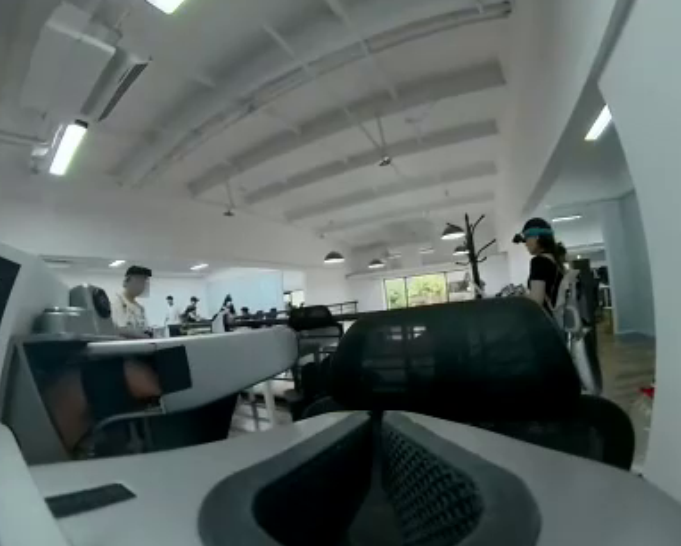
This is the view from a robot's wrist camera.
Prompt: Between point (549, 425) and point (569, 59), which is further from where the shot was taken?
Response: point (569, 59)

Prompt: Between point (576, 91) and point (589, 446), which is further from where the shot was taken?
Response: point (576, 91)

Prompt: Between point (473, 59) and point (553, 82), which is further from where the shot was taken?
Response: point (473, 59)

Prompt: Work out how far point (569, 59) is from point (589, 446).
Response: 1817 millimeters

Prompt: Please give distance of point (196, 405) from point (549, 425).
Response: 409 millimeters

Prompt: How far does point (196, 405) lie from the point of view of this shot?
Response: 109 millimeters

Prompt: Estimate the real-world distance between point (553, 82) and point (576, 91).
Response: 393 millimeters

